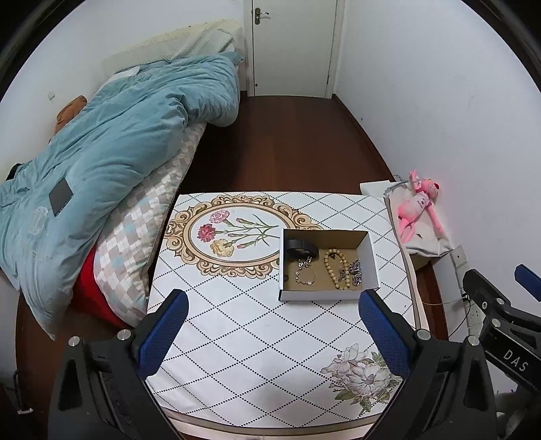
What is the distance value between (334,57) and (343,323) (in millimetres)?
2303

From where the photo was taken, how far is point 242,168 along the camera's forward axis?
1.25 meters

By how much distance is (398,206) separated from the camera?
834mm

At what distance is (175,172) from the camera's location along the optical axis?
58.1cm

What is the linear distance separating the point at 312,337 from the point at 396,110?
1.29 meters

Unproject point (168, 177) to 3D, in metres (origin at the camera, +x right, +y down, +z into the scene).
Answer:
(-0.311, -0.157, 0.553)

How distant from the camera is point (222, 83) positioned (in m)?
0.99

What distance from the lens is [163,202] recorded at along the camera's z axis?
0.51 metres

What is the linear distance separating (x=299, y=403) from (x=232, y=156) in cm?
134.7

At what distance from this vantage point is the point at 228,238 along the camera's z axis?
0.45m

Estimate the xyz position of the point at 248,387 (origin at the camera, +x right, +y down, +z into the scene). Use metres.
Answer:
(-0.043, 0.277, 0.287)

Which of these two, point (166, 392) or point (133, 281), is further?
point (133, 281)

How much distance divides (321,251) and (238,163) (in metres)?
1.01

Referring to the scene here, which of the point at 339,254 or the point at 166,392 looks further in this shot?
the point at 339,254

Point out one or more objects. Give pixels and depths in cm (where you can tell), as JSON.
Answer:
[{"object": "blue-quilted bed", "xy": [101, 142]}, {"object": "shallow open cardboard box", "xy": [326, 294], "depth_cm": 33.7}, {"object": "diamond-patterned white table", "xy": [256, 338], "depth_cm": 34.0}, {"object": "white door", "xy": [292, 47]}]

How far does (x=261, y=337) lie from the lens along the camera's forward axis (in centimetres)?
34.1

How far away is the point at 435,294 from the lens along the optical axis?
73.8cm
